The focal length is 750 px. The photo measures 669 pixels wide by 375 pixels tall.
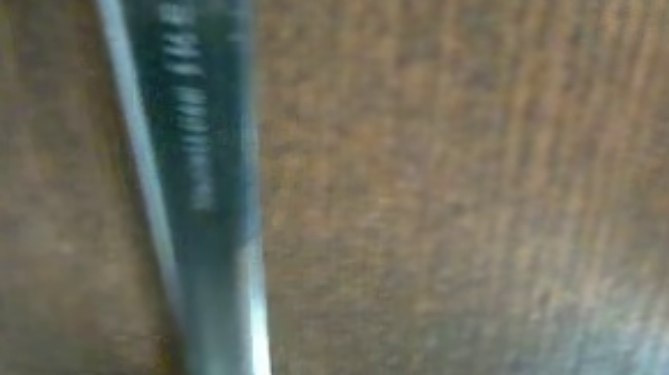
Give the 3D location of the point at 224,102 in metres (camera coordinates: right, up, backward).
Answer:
(-0.011, 0.009, -0.081)

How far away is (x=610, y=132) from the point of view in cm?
7.6

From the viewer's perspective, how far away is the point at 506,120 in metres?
0.077

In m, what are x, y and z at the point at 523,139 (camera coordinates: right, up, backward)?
(0.020, 0.005, -0.078)

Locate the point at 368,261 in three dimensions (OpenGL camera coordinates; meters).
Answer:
(0.004, -0.009, -0.089)

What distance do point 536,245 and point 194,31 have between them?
0.144ft

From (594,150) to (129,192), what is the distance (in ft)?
0.170

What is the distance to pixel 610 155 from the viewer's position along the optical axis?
77mm

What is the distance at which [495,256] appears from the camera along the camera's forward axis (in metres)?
0.086

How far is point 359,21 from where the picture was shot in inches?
2.91

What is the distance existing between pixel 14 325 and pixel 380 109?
57 mm

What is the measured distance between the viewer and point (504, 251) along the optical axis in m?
0.086

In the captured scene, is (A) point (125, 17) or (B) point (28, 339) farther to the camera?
(B) point (28, 339)

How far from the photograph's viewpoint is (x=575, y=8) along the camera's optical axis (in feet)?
0.228

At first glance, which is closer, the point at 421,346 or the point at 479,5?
the point at 479,5

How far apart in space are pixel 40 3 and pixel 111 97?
11 mm

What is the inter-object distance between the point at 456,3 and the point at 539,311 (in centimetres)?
4.0

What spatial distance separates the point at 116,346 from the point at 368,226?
0.038m

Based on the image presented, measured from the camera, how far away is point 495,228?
84 mm

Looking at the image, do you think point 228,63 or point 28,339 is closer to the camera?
point 228,63

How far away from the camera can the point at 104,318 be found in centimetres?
10.0
